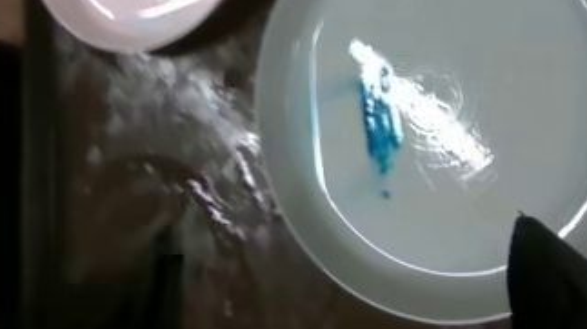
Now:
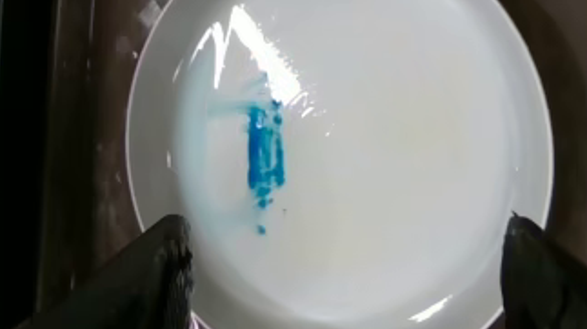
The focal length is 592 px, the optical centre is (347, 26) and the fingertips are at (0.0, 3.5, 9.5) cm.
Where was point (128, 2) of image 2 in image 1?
[78, 148]
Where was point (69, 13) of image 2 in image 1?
[36, 160]
